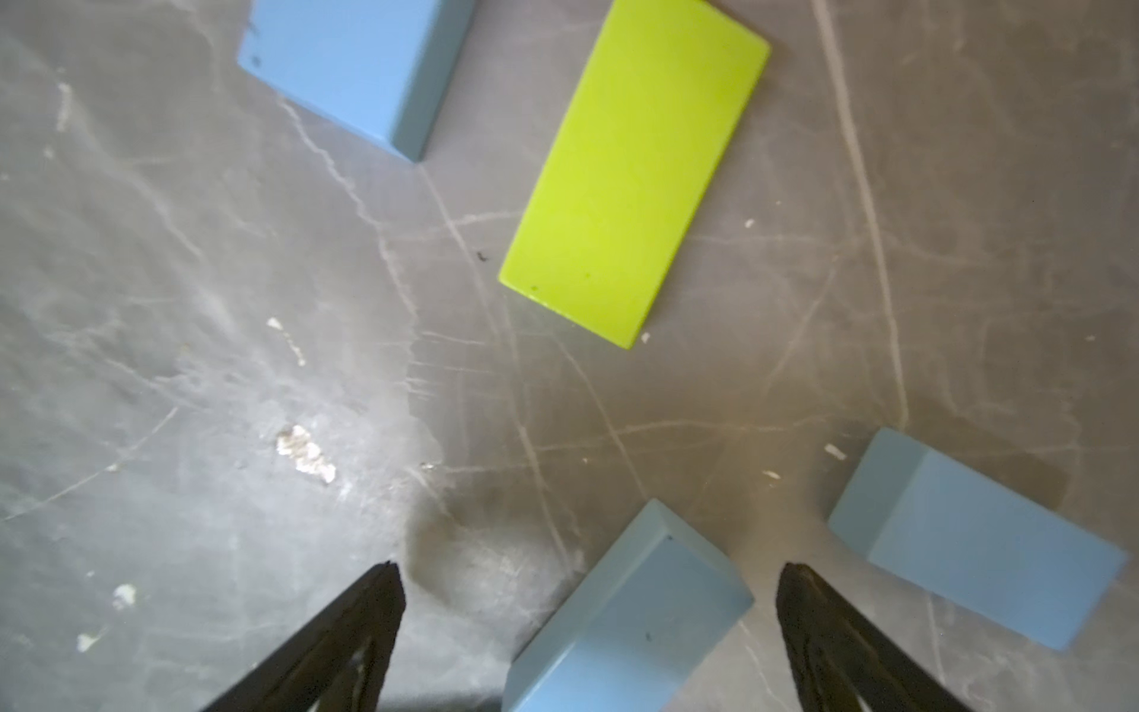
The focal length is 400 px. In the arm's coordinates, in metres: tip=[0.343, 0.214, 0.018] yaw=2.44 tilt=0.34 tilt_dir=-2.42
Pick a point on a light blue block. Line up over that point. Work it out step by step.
Light blue block: at (635, 611)
Spot straight below the gripper: (583, 581)
Offset right in the image: about 0.012 m
Offset up in the image: about -0.003 m
Image right, in the arm's axes = (cos(yaw), sin(yaw)) = (cos(2.44), sin(2.44)) = (-0.764, 0.645)
Image up, in the arm's axes = (-sin(yaw), cos(yaw)) = (-0.645, -0.764)
Move = offset right * image right + offset up * image up = 0.012 * (-0.764, 0.645) + (-0.003) * (-0.645, -0.764) = (-0.007, 0.010) m
New position = tip + move = (0.343, 0.214) + (-0.007, 0.010) = (0.336, 0.224) m
Length of the move = sqrt((-0.007)^2 + 0.010^2) = 0.012 m
Lined up to begin with (within 0.02 m)? 0.012 < 0.02, so yes
